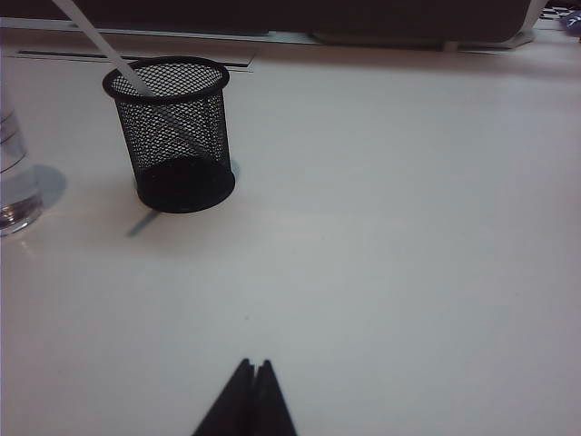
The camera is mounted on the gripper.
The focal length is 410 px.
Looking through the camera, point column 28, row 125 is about forty-six centimetres away.
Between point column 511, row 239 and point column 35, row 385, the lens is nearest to point column 35, row 385.
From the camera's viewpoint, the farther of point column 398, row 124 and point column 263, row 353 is point column 398, row 124.
